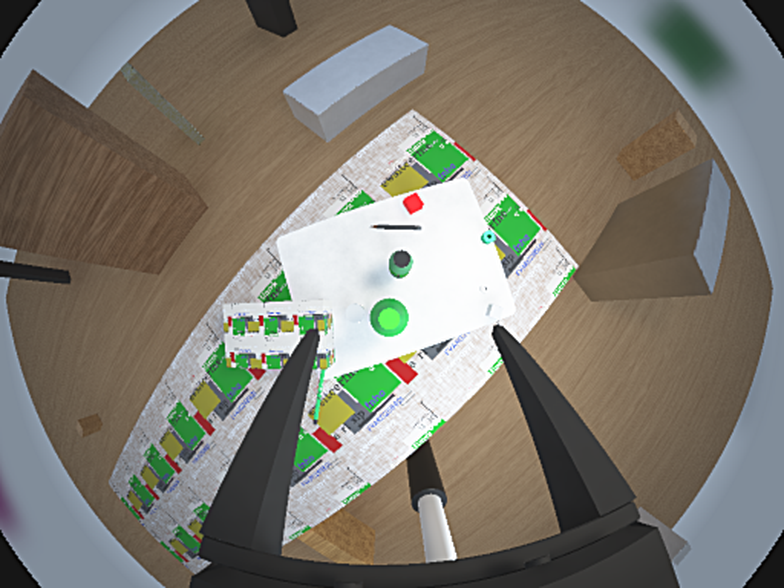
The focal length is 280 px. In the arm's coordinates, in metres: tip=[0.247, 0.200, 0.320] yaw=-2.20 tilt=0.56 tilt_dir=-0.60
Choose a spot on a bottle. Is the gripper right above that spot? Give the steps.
Bottle: pixel (389, 317)
Going straight down, the gripper lands at: (394, 315)
Offset right in the picture ~ -0.008 m
Offset up in the picture ~ -0.003 m
Picture right, in the arm's axes = (cos(yaw), sin(yaw)) = (cos(-2.20), sin(-2.20)) = (-0.589, -0.808)
Picture up, in the arm's axes = (-sin(yaw), cos(yaw)) = (0.808, -0.589)
Move = offset right * picture right + offset up * picture up = -0.008 * (-0.589, -0.808) + (-0.003) * (0.808, -0.589) = (0.002, 0.008) m
Goal = tip + move = (0.247, 0.200) + (0.002, 0.008) = (0.249, 0.208) m
Distance to move = sqrt(0.002**2 + 0.008**2) = 0.008 m
Lined up (within 0.02 m)? 0.008 < 0.02, so yes
